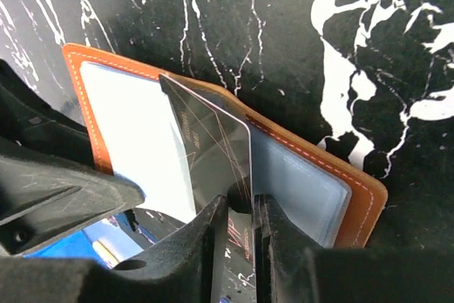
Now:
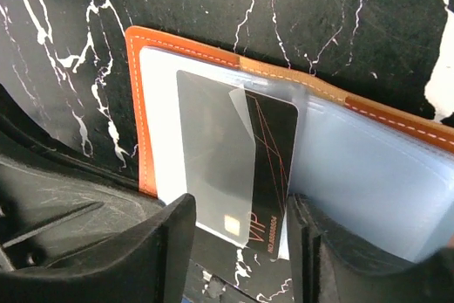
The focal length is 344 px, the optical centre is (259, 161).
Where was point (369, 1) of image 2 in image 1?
[265, 27]
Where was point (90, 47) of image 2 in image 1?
hidden
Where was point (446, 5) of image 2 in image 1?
[321, 35]
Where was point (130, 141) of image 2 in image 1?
hidden
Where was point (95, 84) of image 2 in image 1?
hidden
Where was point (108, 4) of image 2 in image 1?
[94, 16]
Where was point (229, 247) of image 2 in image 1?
hidden
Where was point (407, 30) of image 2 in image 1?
[297, 55]
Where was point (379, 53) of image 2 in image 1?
[281, 73]
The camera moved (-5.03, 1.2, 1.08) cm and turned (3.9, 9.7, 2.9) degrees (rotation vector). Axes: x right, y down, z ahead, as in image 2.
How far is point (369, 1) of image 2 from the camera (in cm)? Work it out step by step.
In image 1: (265, 27)
Lens distortion: small
With the camera's turn undone = (265, 27) rotated by (-3.9, -9.7, -2.9) degrees = (201, 53)
Disparity in x = 201 − 369 = -168 px
Pixels from centre = 201 − 259 = -58 px
Depth = (focal length × move right − pixels from centre × move ahead) ÷ disparity = (344 × (-5.03) − (-58) × 1.08) ÷ (-168) = (-1730.32 − (-62.64)) ÷ (-168) = -1667.68 ÷ (-168) = 9.9 cm
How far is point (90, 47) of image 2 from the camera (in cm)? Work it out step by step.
In image 1: hidden, so can't triangulate
Estimated depth ≈ 17.7 cm
